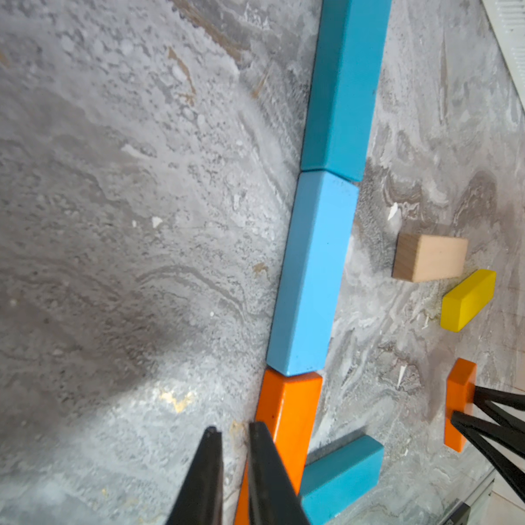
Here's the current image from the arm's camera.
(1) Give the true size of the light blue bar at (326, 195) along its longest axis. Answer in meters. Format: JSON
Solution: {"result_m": 0.088}
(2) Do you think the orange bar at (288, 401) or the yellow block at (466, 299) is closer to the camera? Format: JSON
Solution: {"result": "orange bar"}
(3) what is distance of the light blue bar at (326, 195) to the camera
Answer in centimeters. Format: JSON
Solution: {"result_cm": 13.0}
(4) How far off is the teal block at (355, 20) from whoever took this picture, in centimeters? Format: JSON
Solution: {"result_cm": 12.1}
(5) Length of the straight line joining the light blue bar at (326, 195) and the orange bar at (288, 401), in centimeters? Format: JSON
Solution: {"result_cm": 9.1}
